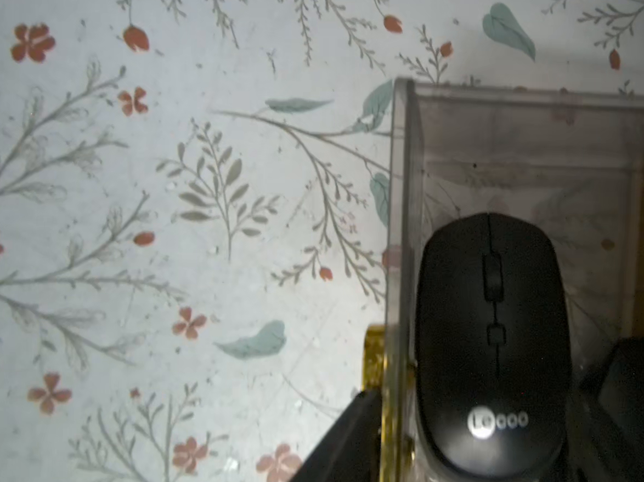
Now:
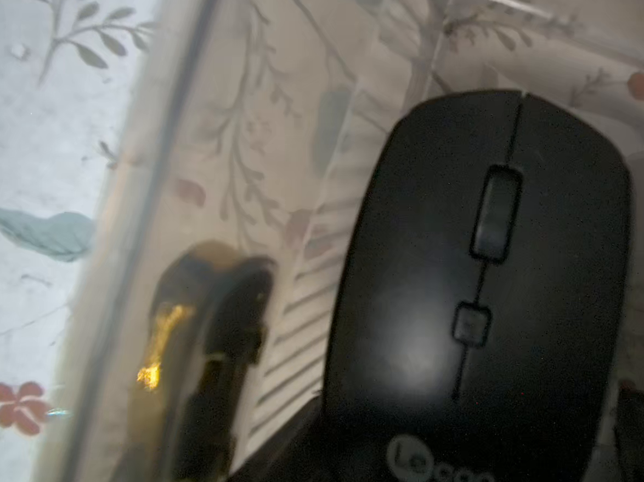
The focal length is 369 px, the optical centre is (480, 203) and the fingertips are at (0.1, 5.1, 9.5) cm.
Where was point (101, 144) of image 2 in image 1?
[271, 274]
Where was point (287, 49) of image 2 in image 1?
[346, 172]
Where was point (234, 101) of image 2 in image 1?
[325, 212]
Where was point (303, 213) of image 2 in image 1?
[386, 250]
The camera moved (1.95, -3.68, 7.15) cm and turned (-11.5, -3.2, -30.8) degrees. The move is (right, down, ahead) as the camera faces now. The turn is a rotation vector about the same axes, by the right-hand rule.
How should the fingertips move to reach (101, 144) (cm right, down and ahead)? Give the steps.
In image 1: (271, 274)
Lens distortion: small
Without the rotation = (271, 274) rotated by (11.5, 3.2, 30.8) degrees = (307, 93)
Disparity in x = 307 - 101 = 206 px
Pixels from centre = 307 - 480 = -173 px
Depth = (focal length · move right - pixels from centre · move ahead) / disparity = (369 · 1.95 - (-173) · 7.15) / 206 = (719.55 - (-1236.95)) / 206 = 1956.5 / 206 = 9.5 cm
Right of the camera = (x - centre x) · depth / focal length = (101 - 480) · 9.5 / 369 = -9.8 cm
Down from the camera = (y - centre y) · depth / focal length = (144 - 203) · 9.5 / 369 = -1.5 cm
From the fingertips = (right, down, depth) - fingertips = (-9.8, -1.5, 9.5) - (0.1, 5.1, 9.5) = (-9.9, -6.6, 0.0) cm
Between the fingers? no
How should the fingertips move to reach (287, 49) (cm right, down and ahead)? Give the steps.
In image 1: (346, 172)
Lens distortion: small
Without the rotation = (346, 172) rotated by (11.5, 3.2, 30.8) degrees = (417, 37)
Disparity in x = 417 - 287 = 130 px
Pixels from centre = 417 - 480 = -63 px
Depth = (focal length · move right - pixels from centre · move ahead) / disparity = (369 · 1.95 - (-63) · 7.15) / 130 = (719.55 - (-450.45)) / 130 = 1170 / 130 = 9.0 cm
Right of the camera ≈ -4.7 cm
Down from the camera ≈ -3.5 cm
From the fingertips = (right, down, depth) - fingertips = (-4.7, -3.5, 9.0) - (0.1, 5.1, 9.5) = (-4.8, -8.6, -0.5) cm
Between the fingers? no
